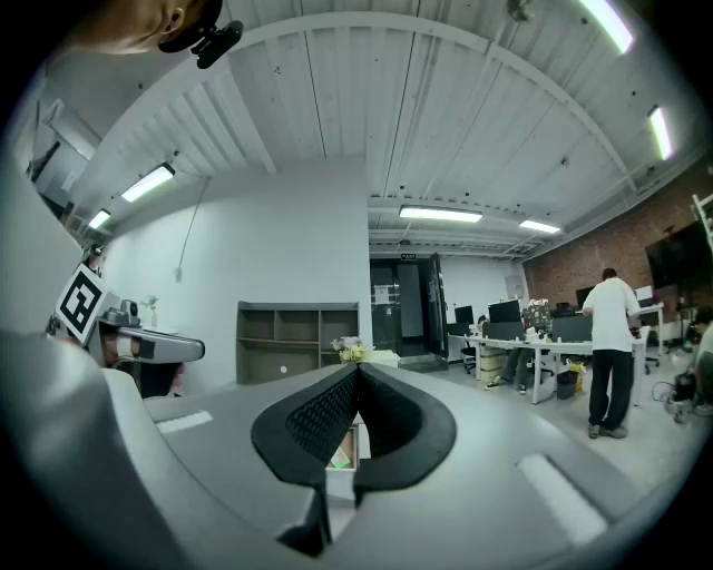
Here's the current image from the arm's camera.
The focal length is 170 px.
Query: The surface at column 220, row 176 and the surface at column 377, row 306: which is further from the camera?
Result: The surface at column 377, row 306
Query: The surface at column 396, row 195 and the surface at column 474, row 369: which is further from the camera?
Result: The surface at column 474, row 369
Query: The surface at column 270, row 354 and the surface at column 392, row 239: which is further from the camera?
Result: The surface at column 392, row 239
